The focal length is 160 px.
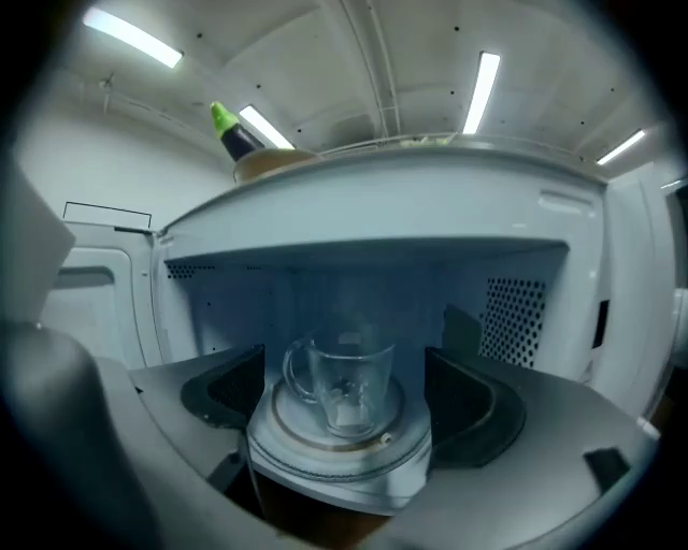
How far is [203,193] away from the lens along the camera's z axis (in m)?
2.28

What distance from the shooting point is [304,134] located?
2.52m

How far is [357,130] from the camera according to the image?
2.49 metres

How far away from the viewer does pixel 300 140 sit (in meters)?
2.65

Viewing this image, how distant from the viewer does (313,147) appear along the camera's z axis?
290.5 cm

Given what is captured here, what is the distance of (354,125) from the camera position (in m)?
2.35

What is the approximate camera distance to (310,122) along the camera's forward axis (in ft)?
7.36

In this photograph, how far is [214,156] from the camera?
7.503 ft
